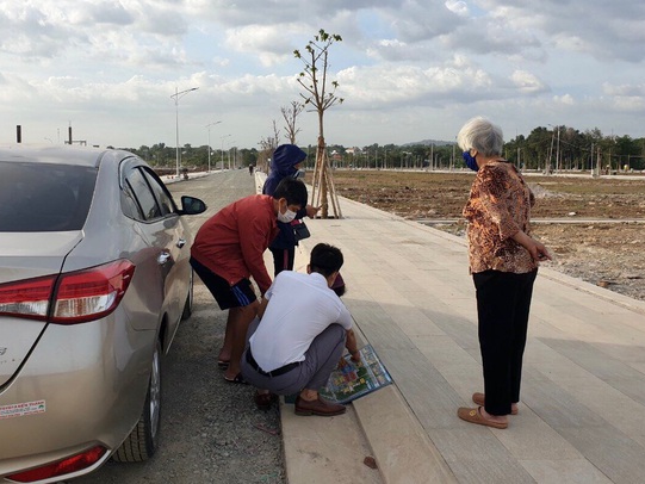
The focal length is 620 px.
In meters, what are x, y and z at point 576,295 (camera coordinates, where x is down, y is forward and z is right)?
(0.56, 6.65, 2.69)

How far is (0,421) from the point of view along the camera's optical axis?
2081 millimetres

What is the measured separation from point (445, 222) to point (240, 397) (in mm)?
12311

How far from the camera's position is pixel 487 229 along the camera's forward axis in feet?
10.4

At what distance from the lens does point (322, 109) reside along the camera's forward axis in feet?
49.9

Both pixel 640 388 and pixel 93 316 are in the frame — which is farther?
pixel 640 388

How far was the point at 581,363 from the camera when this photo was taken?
443 cm

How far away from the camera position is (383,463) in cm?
298

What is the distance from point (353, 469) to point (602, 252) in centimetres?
916

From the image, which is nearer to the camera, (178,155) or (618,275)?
(618,275)

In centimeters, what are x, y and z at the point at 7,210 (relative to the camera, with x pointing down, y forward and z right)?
(-14, 266, -138)

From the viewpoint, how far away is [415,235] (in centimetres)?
1199

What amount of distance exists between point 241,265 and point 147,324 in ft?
4.07

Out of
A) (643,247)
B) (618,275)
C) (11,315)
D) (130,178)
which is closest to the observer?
(11,315)

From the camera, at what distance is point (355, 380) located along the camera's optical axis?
3847mm

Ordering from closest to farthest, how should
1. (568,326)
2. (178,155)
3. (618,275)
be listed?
(568,326), (618,275), (178,155)

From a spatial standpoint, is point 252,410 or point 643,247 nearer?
point 252,410

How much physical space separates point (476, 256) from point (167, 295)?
1.73 metres

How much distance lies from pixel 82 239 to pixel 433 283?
5281 millimetres

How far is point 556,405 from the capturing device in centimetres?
363

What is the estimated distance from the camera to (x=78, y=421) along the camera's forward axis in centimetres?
222

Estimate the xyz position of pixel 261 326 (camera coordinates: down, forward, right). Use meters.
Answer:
(0.48, 3.49, -0.35)

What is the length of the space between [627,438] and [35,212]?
3092mm
